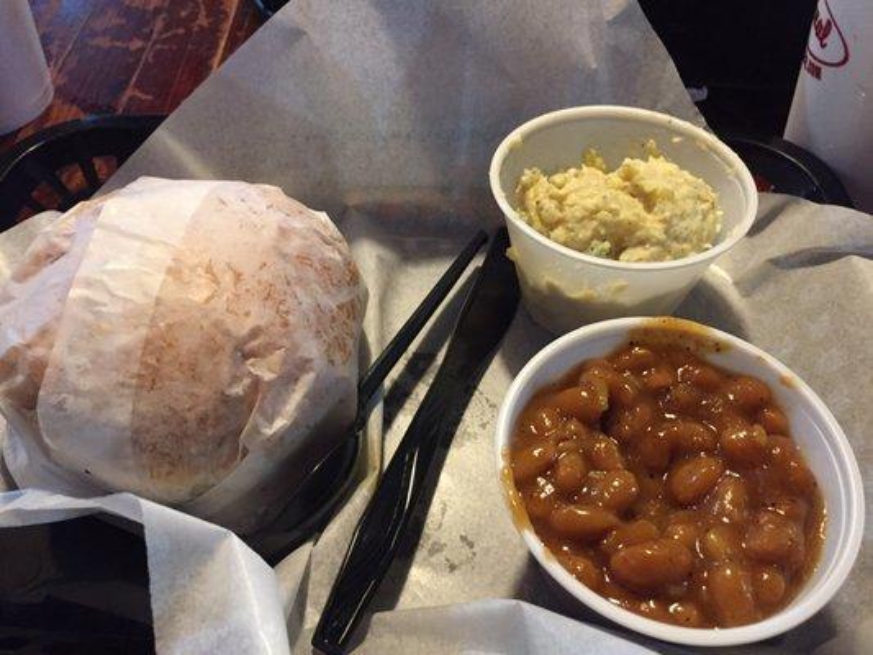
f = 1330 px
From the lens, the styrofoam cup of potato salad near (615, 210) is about 37.7 cm away.
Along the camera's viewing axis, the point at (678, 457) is 33.3 cm out.
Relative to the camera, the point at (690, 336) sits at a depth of 35.6 cm.
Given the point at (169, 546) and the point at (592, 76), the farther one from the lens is the point at (592, 76).
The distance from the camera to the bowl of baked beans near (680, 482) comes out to 32.3 cm.
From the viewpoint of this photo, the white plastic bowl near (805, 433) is 33.9 cm away.
